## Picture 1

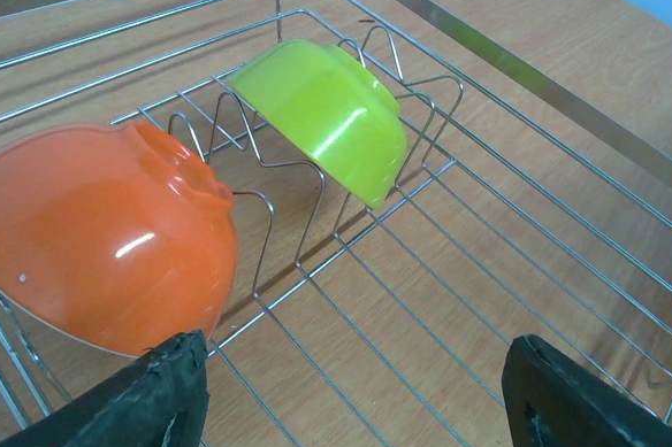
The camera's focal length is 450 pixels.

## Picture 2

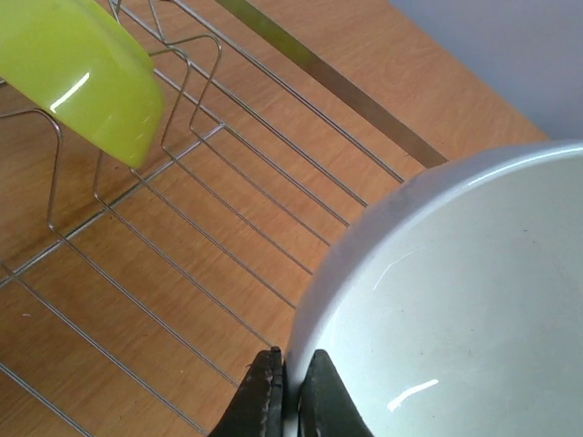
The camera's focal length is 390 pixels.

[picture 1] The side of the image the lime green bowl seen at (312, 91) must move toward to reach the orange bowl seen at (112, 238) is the left.
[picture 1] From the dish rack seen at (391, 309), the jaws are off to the left as seen in the photo.
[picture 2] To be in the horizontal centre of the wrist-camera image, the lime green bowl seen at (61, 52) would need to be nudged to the right.
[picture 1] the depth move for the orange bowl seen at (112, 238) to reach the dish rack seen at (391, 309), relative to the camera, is farther
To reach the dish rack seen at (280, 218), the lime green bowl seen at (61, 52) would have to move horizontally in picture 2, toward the right.
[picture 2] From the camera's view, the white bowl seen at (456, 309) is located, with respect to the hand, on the right.
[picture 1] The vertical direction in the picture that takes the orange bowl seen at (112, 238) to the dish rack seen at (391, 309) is down.
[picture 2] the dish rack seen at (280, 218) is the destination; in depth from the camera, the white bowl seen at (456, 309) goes farther
